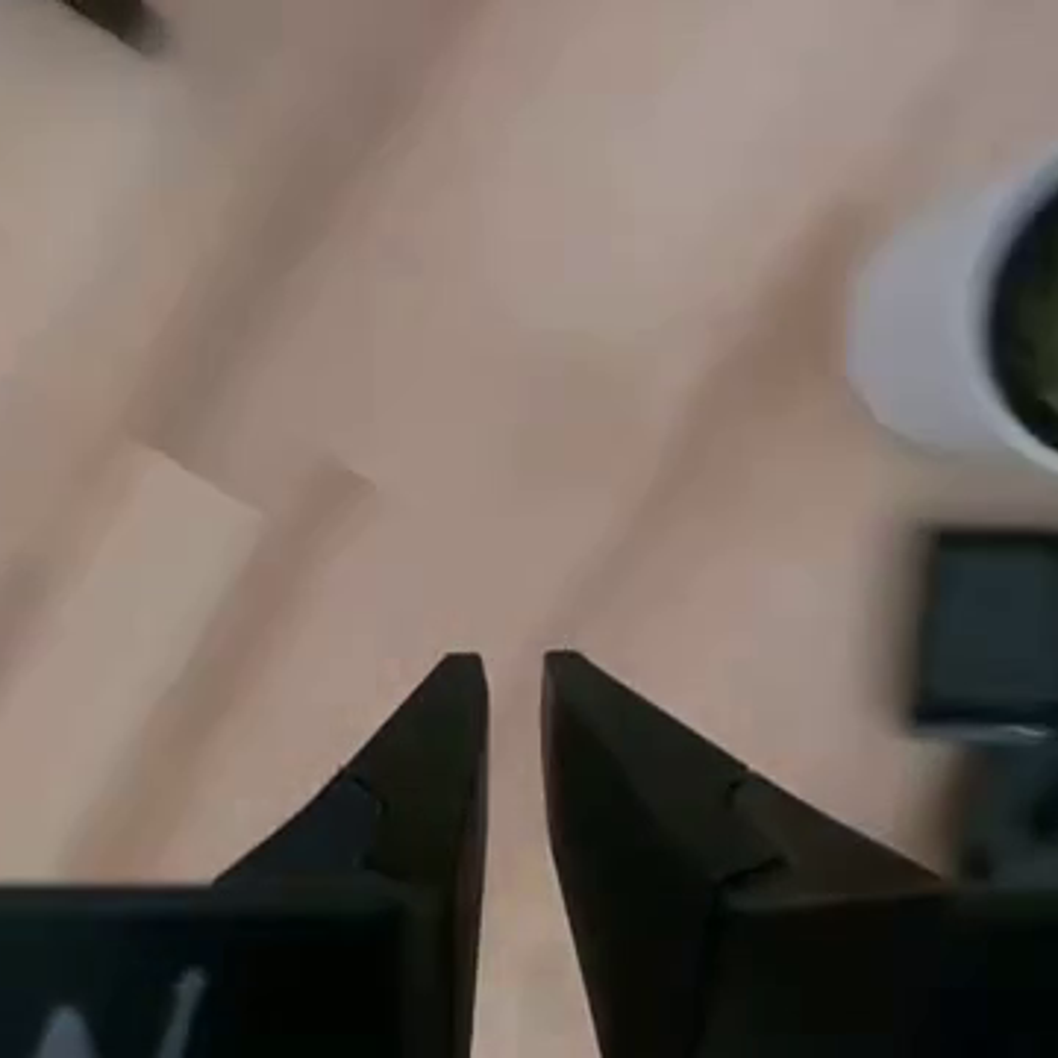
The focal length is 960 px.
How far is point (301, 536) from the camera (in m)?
0.29
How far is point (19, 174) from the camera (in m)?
0.27
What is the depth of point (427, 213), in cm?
26.9
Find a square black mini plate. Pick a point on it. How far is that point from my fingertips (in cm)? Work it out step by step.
Where the fingertips would meet: pixel (518, 705), depth ≈ 11.0 cm
Square black mini plate: pixel (1027, 592), depth ≈ 27.2 cm
Forward = object depth - fingertip depth = 27.2 - 11.0 = 16.2 cm
Right of the fingertips ≈ 16.2 cm
Down from the fingertips ≈ -0.4 cm
Straight-line distance = √(forward² + right² + down²) = √(16.2² + 16.2² + (-0.4)²) = 22.9 cm
